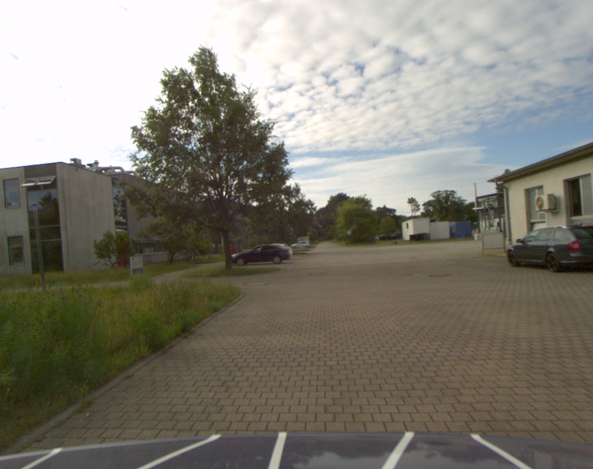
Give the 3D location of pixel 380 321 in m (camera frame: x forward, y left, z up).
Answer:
(7.20, -1.58, -1.67)

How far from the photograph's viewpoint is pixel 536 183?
18.0 m

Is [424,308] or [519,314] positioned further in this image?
[424,308]

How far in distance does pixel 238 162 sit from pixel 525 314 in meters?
16.2

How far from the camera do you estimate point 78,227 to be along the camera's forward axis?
26.1 metres

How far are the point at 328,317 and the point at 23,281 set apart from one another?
20.6 meters

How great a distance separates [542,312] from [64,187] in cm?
2754

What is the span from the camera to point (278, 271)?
2069 cm

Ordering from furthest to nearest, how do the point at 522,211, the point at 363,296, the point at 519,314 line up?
the point at 522,211
the point at 363,296
the point at 519,314

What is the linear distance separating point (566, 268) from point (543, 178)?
7.27 m

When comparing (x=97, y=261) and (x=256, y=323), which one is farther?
(x=97, y=261)

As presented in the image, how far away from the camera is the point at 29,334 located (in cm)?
394

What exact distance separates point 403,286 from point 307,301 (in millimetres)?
3984

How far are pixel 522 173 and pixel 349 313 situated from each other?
14.9m

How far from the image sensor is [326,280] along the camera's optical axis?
1560cm

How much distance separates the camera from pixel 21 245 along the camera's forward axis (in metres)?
25.3

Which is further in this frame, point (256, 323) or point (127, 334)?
point (256, 323)

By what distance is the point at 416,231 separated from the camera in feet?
195

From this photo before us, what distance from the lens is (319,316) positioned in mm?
8059

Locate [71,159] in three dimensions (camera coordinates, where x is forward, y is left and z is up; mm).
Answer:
(35032, 21376, 7072)

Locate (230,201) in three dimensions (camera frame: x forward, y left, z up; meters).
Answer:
(18.76, 3.37, 1.62)

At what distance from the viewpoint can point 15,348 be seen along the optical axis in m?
3.73

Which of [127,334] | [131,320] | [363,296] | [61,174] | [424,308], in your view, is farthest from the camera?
[61,174]
